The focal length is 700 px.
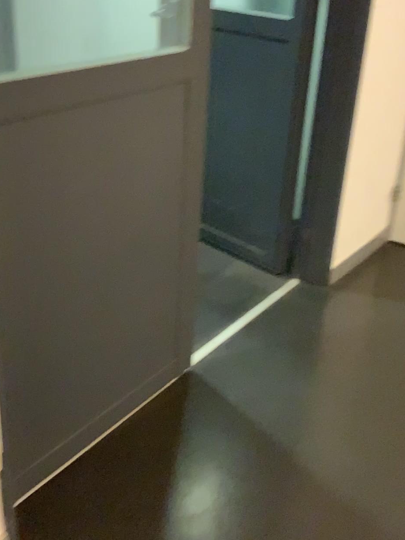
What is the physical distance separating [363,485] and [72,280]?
948 millimetres

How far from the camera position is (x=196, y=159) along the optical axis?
1.99 m

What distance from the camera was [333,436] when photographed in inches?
80.8

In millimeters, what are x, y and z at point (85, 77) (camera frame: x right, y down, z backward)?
(-251, -415, -1500)

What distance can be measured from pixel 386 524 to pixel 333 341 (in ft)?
2.83

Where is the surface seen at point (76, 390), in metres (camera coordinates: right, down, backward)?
(-0.33, 0.32, -1.83)

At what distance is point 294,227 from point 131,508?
155cm

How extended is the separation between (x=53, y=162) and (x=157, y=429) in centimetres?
90

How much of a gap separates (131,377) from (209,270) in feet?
3.34

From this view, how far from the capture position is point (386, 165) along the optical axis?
10.1ft

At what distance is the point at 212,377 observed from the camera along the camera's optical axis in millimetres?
2290

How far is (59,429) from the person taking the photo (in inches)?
71.6

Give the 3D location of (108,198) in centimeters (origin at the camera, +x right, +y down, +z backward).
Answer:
(-23, -18, -171)

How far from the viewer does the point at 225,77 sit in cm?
292

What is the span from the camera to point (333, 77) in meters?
2.65

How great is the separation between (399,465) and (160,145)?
110 cm

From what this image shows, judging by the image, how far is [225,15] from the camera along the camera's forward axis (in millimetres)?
2830

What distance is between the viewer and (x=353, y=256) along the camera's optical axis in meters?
3.07
